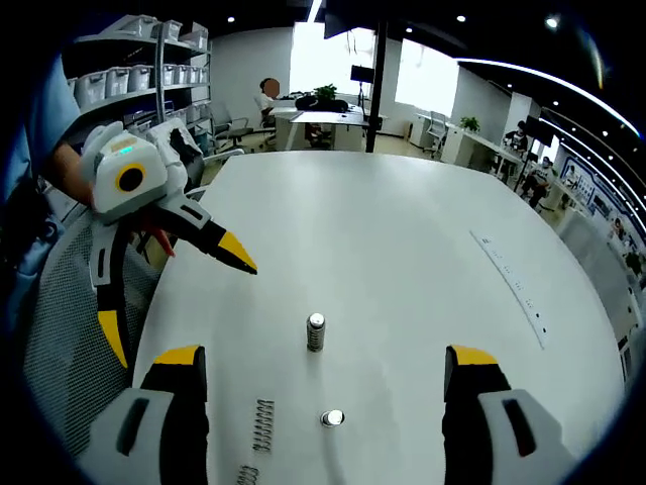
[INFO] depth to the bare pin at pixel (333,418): 11 centimetres
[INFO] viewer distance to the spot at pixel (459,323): 23 centimetres
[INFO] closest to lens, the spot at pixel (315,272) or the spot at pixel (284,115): The spot at pixel (315,272)
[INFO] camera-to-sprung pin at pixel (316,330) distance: 17 centimetres
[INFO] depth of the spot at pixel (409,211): 41 centimetres
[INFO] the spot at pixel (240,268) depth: 20 centimetres
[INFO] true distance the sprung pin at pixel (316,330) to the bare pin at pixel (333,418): 7 centimetres
